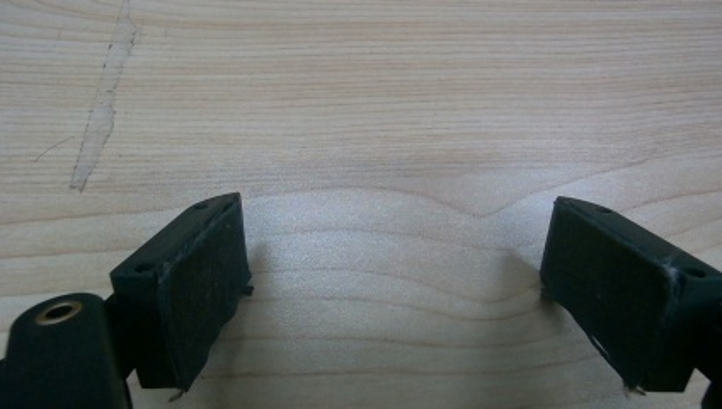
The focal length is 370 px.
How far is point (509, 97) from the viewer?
12.8 centimetres

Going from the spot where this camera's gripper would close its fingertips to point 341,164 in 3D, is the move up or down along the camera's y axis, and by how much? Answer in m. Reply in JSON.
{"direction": "up", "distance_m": 0.019}

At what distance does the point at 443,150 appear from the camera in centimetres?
11.8

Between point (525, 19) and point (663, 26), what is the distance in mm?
55

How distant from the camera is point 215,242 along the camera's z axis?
0.241 ft

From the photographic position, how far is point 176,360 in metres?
0.06

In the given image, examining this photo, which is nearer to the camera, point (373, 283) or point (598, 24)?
point (373, 283)

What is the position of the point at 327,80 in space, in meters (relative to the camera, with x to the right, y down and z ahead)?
(-0.011, -0.044, 0.132)

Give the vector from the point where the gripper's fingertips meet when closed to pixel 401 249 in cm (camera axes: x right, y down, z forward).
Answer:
(0.1, 0.6, -0.9)

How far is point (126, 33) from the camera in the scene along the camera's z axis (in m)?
0.14

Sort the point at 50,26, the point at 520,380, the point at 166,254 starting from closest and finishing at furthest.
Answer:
the point at 166,254 < the point at 520,380 < the point at 50,26

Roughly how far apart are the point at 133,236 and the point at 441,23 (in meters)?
0.13

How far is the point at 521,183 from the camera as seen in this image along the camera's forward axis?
0.371 feet

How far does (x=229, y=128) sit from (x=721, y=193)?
0.511 feet

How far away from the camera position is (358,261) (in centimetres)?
10.2

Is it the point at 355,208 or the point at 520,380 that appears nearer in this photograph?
the point at 520,380

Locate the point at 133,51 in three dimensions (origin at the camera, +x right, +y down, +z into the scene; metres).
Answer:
(-0.085, -0.057, 0.138)

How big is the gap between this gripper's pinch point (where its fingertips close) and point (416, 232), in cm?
0.9

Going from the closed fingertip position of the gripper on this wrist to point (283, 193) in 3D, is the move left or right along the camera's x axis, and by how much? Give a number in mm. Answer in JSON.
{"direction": "left", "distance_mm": 34}

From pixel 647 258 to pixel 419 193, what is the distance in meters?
0.06

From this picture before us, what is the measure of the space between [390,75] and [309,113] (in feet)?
0.11

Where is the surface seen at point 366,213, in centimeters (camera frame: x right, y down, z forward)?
(0.2, 0.3, 10.8)

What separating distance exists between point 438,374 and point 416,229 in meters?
0.04

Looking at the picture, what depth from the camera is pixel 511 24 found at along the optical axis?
14.6cm

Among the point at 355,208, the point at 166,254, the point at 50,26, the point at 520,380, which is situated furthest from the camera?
the point at 50,26

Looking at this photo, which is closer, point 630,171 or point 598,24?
point 630,171

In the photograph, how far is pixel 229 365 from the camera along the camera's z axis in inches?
3.54
